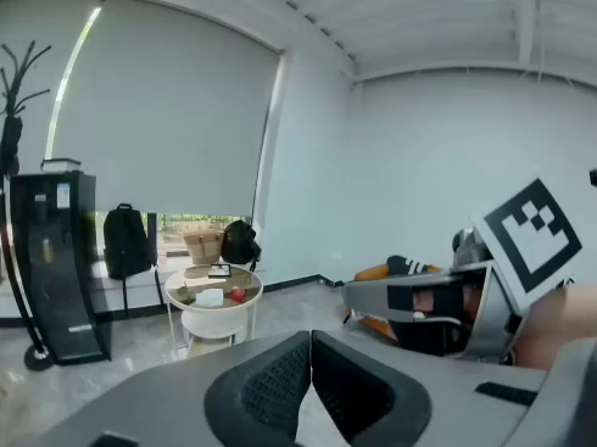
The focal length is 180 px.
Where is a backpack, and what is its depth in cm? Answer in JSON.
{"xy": [239, 247], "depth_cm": 159.7}
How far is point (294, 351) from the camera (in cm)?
8.7
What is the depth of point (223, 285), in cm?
114.5
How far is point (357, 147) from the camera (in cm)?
231.5
